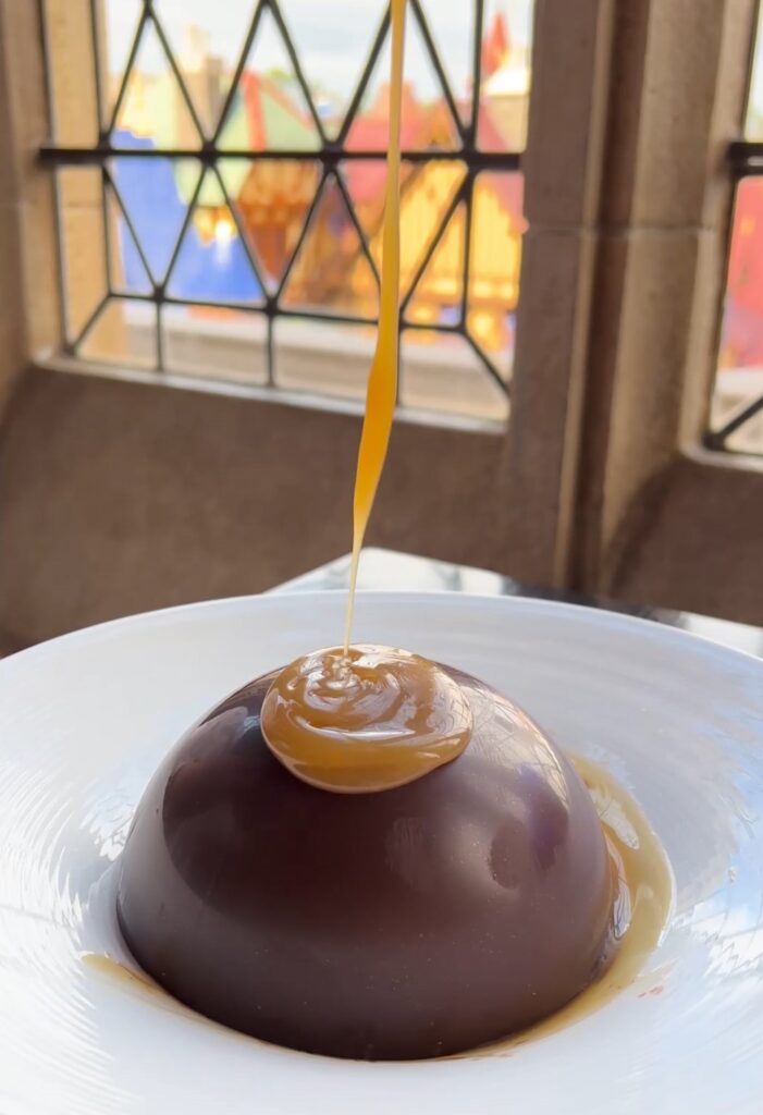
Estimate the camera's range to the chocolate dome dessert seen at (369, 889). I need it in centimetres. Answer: 27
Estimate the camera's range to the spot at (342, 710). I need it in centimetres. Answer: 29
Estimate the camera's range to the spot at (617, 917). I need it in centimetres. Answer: 30
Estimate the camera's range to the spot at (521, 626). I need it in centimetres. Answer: 37
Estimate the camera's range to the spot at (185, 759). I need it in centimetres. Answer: 30
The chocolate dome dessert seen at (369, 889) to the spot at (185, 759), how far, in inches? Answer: 2
